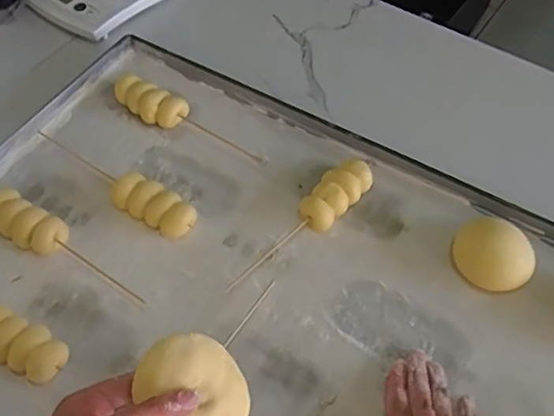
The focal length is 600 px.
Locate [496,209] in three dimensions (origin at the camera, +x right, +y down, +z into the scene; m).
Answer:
(0.207, 0.002, 0.571)

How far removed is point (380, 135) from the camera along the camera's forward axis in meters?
0.663

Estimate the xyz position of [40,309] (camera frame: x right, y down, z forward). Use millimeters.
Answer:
(-197, 84, 491)

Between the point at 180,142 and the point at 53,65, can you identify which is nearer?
the point at 180,142

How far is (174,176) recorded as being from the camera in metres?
0.580

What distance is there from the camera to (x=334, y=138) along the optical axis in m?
0.613

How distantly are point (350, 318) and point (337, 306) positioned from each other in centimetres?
1.6

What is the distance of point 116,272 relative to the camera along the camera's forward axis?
0.518m

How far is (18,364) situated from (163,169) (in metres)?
0.223

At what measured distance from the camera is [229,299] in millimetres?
500

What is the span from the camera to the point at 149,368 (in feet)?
1.198

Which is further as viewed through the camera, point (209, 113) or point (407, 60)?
point (407, 60)

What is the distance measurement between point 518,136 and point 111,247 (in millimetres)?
453

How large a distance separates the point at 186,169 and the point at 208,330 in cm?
17.6

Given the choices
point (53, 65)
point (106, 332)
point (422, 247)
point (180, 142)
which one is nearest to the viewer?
point (106, 332)

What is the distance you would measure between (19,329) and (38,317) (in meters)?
0.028

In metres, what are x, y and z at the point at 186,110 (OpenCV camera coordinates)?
(-0.093, -0.100, 0.610)

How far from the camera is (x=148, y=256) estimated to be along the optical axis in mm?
527

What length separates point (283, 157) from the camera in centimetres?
59.6

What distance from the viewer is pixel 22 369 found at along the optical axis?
1.487 ft

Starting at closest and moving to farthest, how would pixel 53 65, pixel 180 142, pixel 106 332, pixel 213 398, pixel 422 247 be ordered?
pixel 213 398
pixel 106 332
pixel 422 247
pixel 180 142
pixel 53 65

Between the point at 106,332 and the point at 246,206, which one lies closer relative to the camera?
the point at 106,332

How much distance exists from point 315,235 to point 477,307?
0.490 feet
